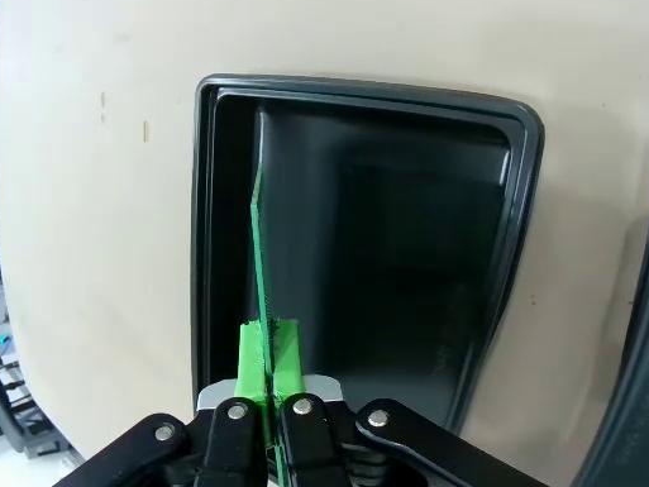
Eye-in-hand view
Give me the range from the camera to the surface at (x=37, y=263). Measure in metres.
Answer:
0.409
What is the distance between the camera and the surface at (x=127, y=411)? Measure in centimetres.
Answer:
35.5
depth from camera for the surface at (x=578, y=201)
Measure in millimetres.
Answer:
138
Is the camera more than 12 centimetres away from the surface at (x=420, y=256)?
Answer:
Yes
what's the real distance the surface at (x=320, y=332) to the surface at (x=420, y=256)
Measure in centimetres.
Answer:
6.4
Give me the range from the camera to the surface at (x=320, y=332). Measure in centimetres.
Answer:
21.0
